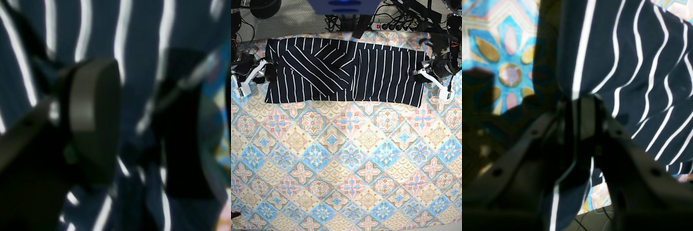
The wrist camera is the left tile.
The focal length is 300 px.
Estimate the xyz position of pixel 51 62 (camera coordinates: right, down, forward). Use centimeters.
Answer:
(-3.6, -3.1, 18.0)

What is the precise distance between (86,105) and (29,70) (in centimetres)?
10.6

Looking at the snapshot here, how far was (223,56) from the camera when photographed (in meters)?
0.133

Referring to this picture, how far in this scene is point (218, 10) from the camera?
0.130 m

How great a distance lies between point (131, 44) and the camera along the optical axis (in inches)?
6.08

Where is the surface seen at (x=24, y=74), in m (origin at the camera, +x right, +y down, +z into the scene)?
(-0.052, -0.025, 0.185)

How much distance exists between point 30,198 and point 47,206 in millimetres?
10

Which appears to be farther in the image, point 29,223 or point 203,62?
point 203,62

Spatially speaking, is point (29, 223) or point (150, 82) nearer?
point (29, 223)

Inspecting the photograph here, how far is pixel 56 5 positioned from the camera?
6.84 inches

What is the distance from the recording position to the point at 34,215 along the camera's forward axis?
84 millimetres

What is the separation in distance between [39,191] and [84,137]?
0.019 meters

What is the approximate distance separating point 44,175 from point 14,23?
12.8 cm

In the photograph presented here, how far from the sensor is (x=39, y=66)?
182mm

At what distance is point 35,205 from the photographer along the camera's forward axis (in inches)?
3.28

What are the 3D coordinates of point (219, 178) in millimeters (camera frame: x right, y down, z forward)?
(52, 31, 144)

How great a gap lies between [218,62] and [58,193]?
0.297ft

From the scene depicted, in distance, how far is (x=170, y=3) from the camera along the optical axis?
0.141 metres

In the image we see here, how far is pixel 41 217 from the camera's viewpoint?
87mm

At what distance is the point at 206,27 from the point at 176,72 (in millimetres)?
26
